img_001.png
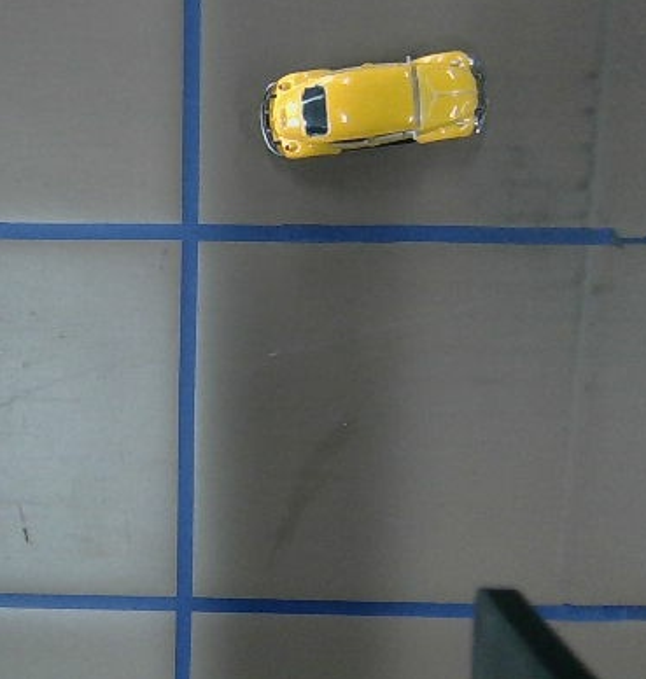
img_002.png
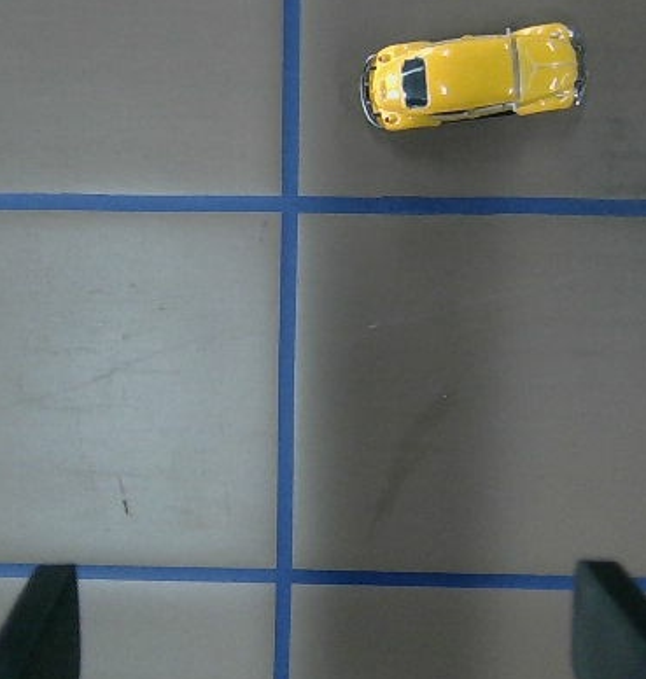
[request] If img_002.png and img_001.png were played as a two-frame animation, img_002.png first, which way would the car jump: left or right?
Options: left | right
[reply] left
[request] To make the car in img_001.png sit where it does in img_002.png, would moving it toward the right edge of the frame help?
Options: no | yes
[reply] yes
